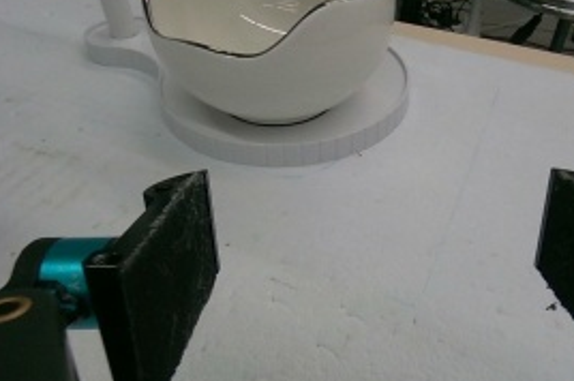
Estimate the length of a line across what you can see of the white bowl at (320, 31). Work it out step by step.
Real size ≈ 11.9 cm
Edge pixels: (153, 46), (386, 46)
Size in pixels = 386 − 153 = 233 px
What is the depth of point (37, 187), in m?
0.250
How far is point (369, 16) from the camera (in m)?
0.223
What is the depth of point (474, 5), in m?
1.669
